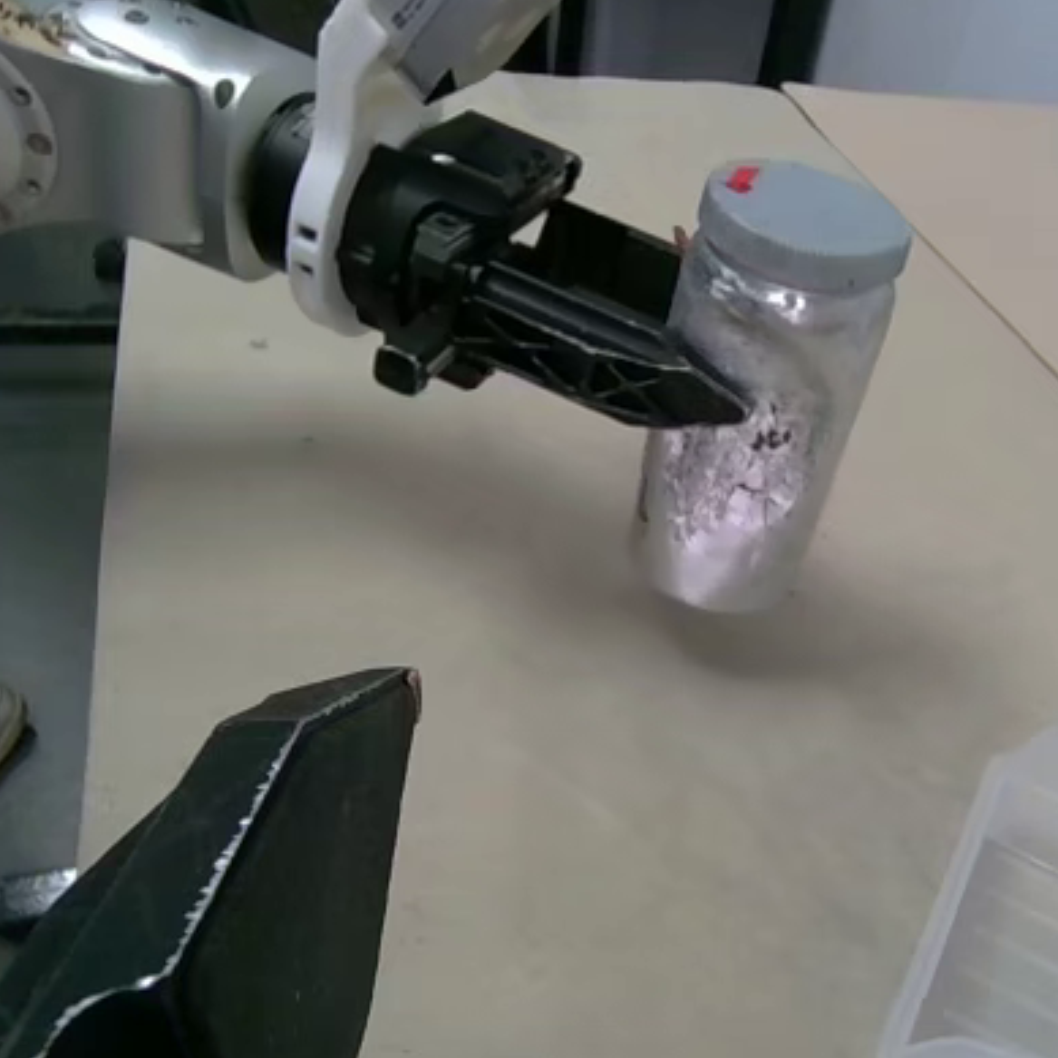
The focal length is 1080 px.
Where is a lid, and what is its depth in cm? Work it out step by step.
Pixel: (795, 224)
Edge pixels: (703, 194), (904, 261)
Apparent size = sqrt((904 - 703)**2 + (261 - 194)**2) = 212 px
Actual size ~ 4.6 cm
Depth = focal length * actual size / apparent size = 1080 * 4.6 / 212 = 23.4 cm
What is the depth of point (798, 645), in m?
0.32
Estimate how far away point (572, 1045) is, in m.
0.22
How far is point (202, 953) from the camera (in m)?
0.06
